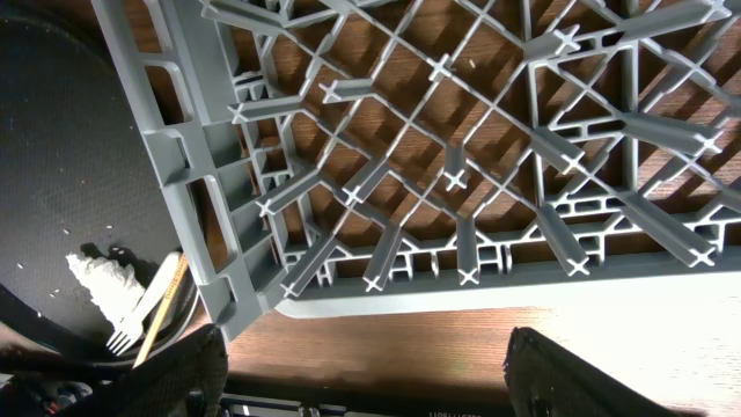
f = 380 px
Sweeping sideways from the photo's centre, which direction gets you to the edge without ever passing the wooden chopstick seen at (162,307), right or left? right
If the image is split into two equal columns numbered 0 and 1 from the left, which holds the white plastic fork seen at (125,334), column 0 or column 1? column 0
